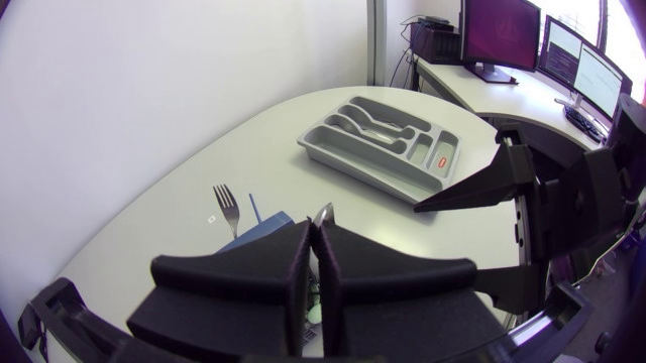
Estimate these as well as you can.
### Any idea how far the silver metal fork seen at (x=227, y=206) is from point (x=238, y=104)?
Straight-line distance, the silver metal fork seen at (x=227, y=206) to point (x=238, y=104): 51.8cm.

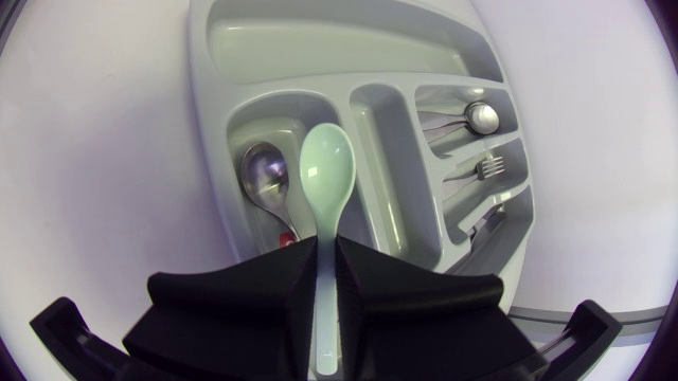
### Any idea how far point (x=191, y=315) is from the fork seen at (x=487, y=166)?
Straight-line distance, point (x=191, y=315) to the fork seen at (x=487, y=166): 33.1cm.

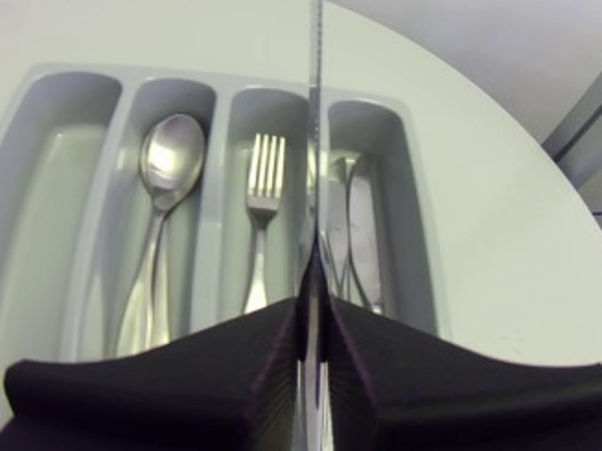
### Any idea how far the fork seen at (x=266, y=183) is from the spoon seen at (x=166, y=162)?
Straight-line distance, the fork seen at (x=266, y=183) to the spoon seen at (x=166, y=162): 7.1cm.

